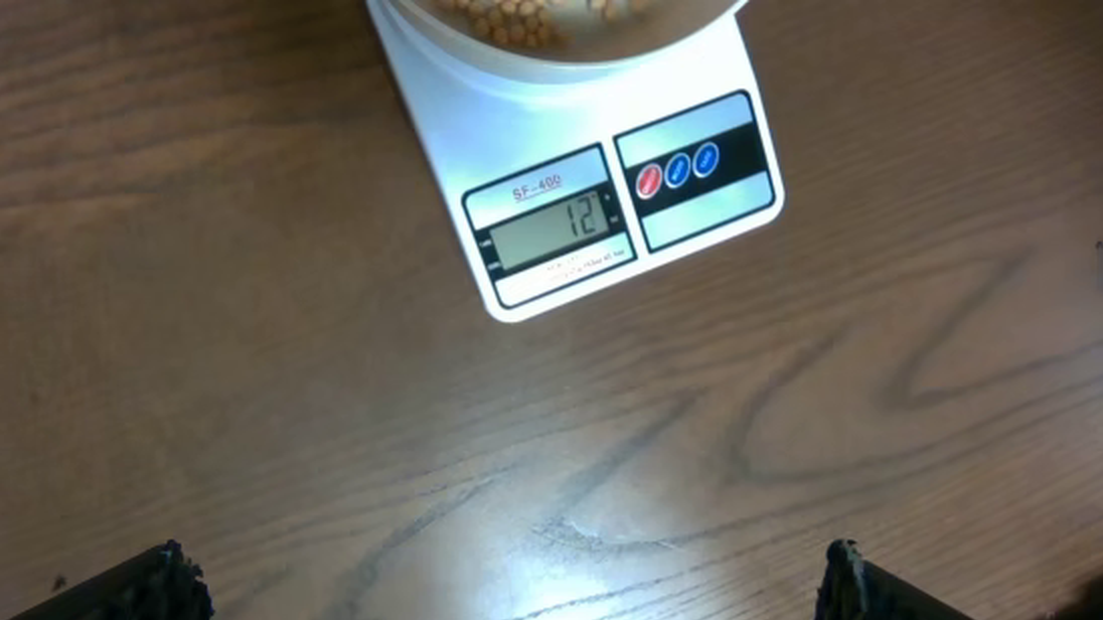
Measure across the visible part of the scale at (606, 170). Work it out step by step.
Actual size ≈ 15.0 cm
Edge pixels: (432, 166), (743, 45)
Size in pixels = √((743 - 432)² + (166 - 45)²) = 334 px
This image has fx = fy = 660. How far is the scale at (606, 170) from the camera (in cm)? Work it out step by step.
Depth = focal length × actual size / size in pixels = 660 × 15.0 / 334 = 29.6 cm
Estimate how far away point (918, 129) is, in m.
0.327
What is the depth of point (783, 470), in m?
0.334
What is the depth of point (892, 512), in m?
0.343
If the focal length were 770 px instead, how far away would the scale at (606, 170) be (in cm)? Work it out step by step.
Depth = focal length × actual size / size in pixels = 770 × 15.0 / 334 = 34.6 cm
